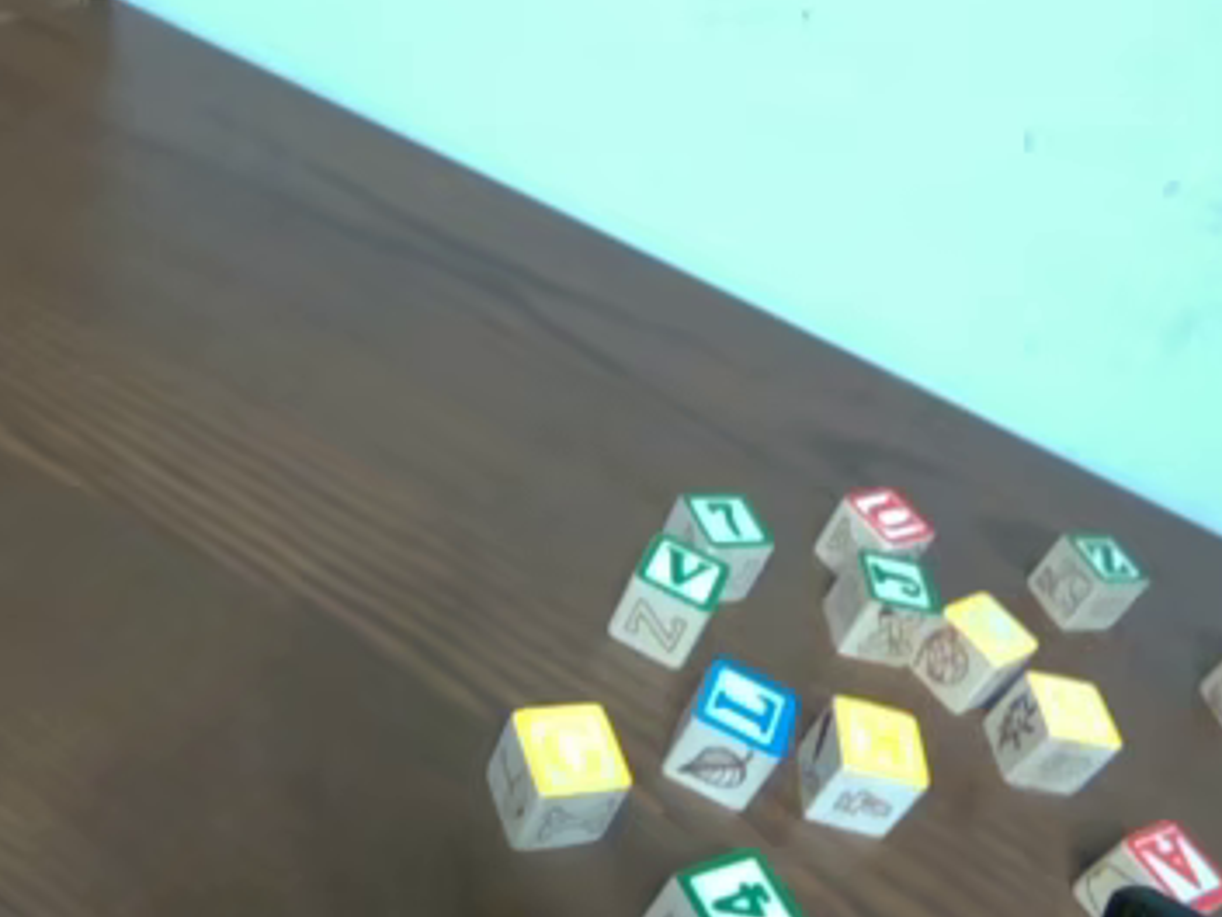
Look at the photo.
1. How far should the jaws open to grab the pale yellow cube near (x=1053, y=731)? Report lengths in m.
The width across the pale yellow cube near (x=1053, y=731) works out to 0.046 m.
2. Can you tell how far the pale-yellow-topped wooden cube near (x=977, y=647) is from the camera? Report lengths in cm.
In camera coordinates, the pale-yellow-topped wooden cube near (x=977, y=647) has a depth of 41.5 cm.
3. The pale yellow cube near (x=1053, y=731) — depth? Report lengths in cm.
Measured from the camera, the pale yellow cube near (x=1053, y=731) is 39.3 cm away.
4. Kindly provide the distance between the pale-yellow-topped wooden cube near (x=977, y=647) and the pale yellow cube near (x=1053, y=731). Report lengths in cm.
The straight-line distance between the pale-yellow-topped wooden cube near (x=977, y=647) and the pale yellow cube near (x=1053, y=731) is 4.0 cm.
